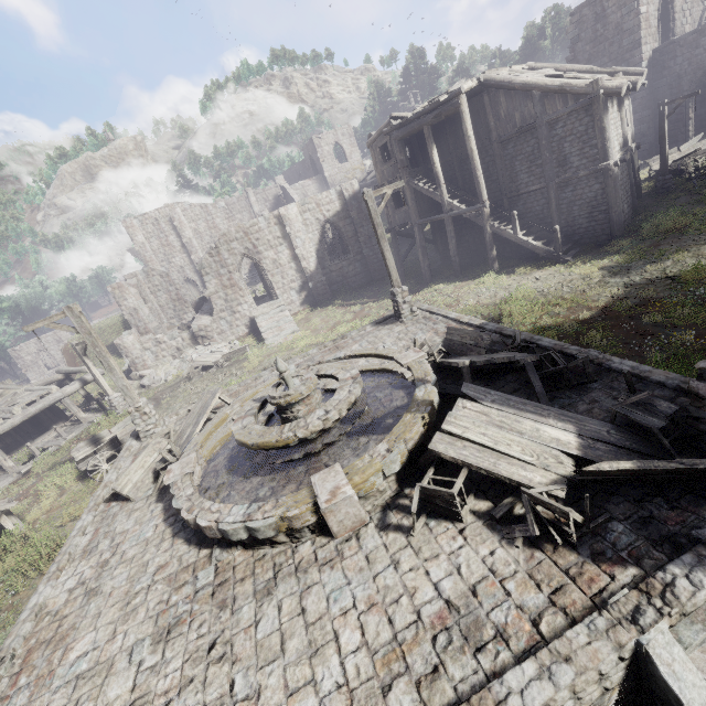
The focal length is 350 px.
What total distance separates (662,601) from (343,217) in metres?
27.2

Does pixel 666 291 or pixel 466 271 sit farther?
pixel 466 271

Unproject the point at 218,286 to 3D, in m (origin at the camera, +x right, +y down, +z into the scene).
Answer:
(-9.81, -4.89, 25.84)

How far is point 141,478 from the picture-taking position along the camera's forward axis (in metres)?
9.02

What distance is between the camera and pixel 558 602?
3756mm

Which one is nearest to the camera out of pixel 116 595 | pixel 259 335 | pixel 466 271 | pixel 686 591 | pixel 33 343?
pixel 686 591

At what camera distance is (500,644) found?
361cm

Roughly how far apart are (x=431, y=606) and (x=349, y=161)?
177 ft

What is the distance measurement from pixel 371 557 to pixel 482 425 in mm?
2537

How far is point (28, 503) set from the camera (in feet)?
47.0

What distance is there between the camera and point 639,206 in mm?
18938

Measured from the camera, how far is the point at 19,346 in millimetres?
44125

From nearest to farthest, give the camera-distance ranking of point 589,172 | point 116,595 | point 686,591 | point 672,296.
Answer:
1. point 686,591
2. point 116,595
3. point 672,296
4. point 589,172

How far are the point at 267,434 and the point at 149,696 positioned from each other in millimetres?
3825

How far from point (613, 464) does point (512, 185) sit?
64.0 ft

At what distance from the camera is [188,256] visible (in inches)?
1674

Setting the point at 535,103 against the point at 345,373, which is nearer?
the point at 345,373

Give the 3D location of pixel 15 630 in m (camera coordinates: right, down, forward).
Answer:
(-5.75, 4.73, 6.02)

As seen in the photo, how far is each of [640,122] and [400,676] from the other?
34502 mm

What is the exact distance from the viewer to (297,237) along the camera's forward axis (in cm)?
2620

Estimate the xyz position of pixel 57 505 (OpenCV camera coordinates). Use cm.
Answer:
(-1098, 569, 1314)

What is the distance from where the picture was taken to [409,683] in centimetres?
359

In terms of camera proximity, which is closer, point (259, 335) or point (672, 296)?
point (672, 296)
